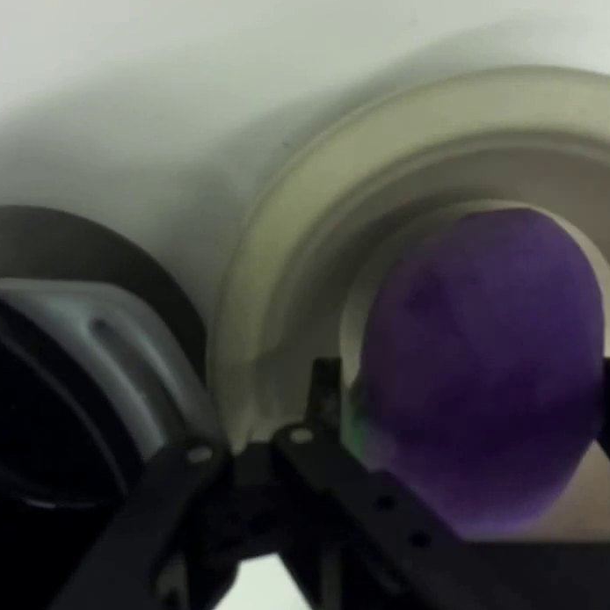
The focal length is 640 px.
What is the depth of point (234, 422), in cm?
16.6
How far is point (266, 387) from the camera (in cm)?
16.6
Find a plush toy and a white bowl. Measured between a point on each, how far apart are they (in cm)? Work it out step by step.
Plush toy: pixel (484, 337), depth ≈ 14.1 cm
White bowl: pixel (542, 104), depth ≈ 14.5 cm
Offset across the image ≈ 5.4 cm
Depth offset = 14.5 − 14.1 = 0.4 cm
Distance = √(offset across the image² + depth offset²) = √(5.4² + 0.4²) = 5.4 cm
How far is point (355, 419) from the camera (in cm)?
15.9
